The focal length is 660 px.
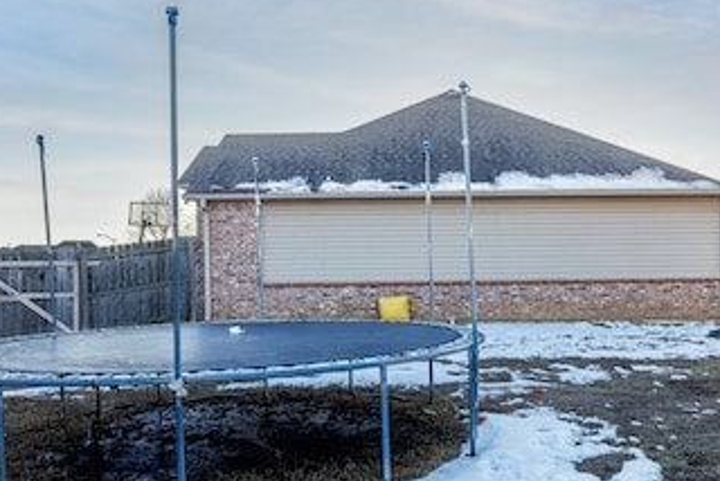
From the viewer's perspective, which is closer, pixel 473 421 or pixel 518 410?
pixel 473 421

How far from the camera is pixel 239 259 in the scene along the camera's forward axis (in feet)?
45.3

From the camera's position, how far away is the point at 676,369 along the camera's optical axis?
7710 mm

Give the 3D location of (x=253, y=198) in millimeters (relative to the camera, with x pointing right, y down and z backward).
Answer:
(-2082, -805, -13768)

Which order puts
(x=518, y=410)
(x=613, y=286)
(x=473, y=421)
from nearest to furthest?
(x=473, y=421) → (x=518, y=410) → (x=613, y=286)

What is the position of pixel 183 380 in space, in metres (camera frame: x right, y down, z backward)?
(-0.84, 0.69, -3.30)

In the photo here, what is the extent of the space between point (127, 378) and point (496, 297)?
10.7m

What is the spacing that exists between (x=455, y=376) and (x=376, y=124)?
10.9 metres

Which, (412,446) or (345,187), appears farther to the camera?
(345,187)

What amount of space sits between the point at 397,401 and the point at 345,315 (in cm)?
726

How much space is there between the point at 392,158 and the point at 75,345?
10293 mm

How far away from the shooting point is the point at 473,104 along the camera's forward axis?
17855mm

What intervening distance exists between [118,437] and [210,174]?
10277 mm

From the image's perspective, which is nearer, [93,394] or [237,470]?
[237,470]

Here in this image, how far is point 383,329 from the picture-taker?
6.39 meters

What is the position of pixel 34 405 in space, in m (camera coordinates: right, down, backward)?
(-3.12, 1.62, -6.77)

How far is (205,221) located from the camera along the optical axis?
13963 millimetres

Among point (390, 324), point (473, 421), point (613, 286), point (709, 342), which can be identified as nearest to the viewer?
point (473, 421)

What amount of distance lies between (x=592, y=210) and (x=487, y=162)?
2601mm

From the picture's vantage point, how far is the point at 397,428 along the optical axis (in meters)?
5.23

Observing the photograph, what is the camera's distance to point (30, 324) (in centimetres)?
1082

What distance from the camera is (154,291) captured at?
43.7 ft

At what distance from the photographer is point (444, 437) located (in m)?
4.86
